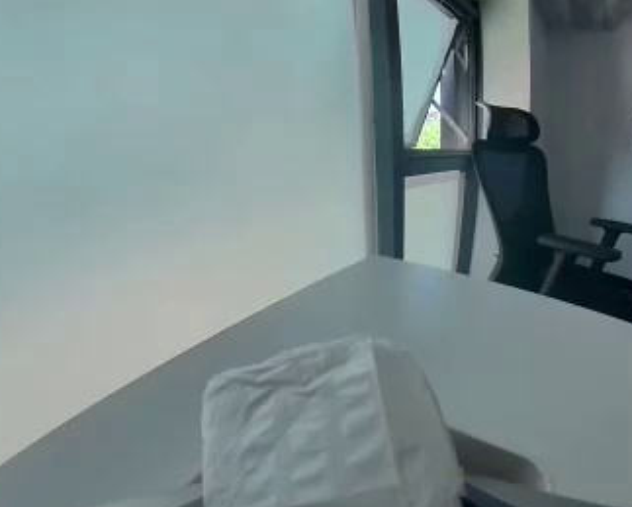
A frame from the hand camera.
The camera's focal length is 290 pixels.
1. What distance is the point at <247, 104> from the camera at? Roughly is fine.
28 inches
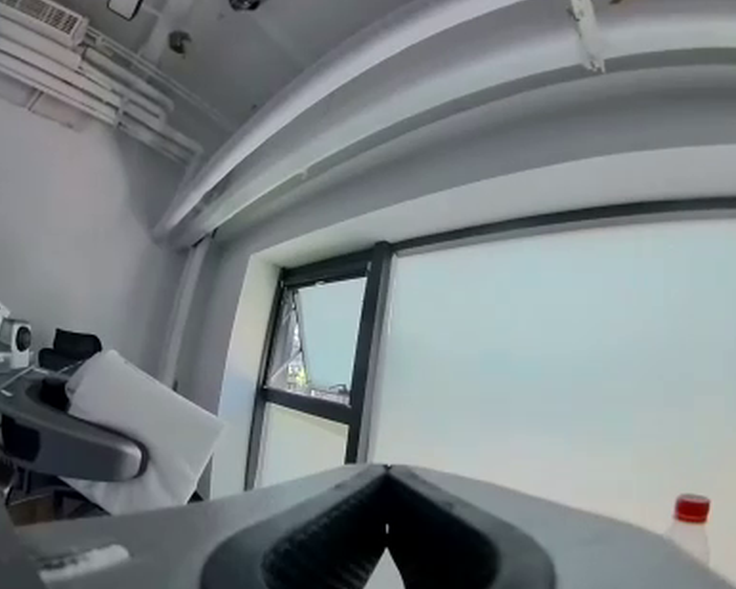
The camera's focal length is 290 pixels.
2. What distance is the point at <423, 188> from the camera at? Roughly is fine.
42 inches
